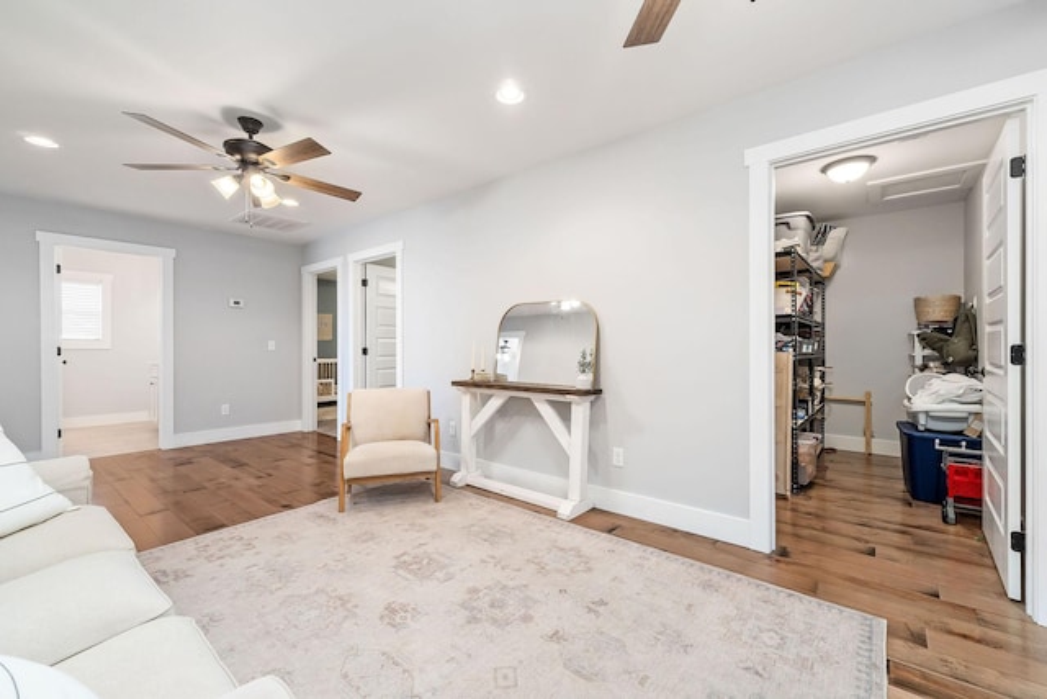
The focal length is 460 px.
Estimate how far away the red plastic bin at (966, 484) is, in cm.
289.3
